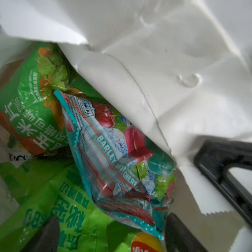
Figure out the three-component gripper-frame offset to the teal-white packet near (114, 157). No need to be exact.
0 centimetres right, 2 centimetres up and 3 centimetres forward.
The large green chip bag near (81, 238) is how far from the camera? No need to be exact.
10 centimetres or so.
What direction, left or right, puts the gripper in line with the large green chip bag near (81, 238)?
Left, that's it.
In the eye-in-hand camera, how far vertically is the large green chip bag near (81, 238) from the gripper's approach line? No need to be exact.
Shift 1 centimetre down to line up.
